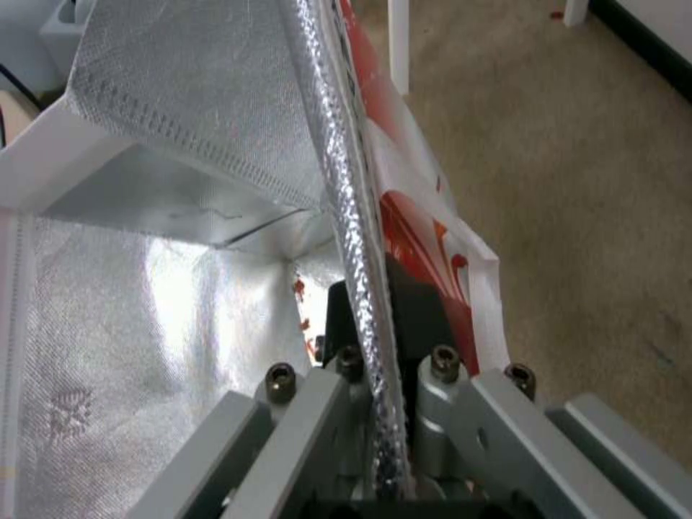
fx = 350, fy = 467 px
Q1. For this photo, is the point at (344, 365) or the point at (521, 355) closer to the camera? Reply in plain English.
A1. That's the point at (344, 365).

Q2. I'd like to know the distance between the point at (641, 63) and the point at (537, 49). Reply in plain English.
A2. Straight line: 244mm.

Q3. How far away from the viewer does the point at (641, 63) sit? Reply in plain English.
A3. Somewhere near 865mm.

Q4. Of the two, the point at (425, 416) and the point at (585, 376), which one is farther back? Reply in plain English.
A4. The point at (585, 376), it's more distant.

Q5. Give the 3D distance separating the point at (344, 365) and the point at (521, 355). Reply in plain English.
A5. About 625mm.

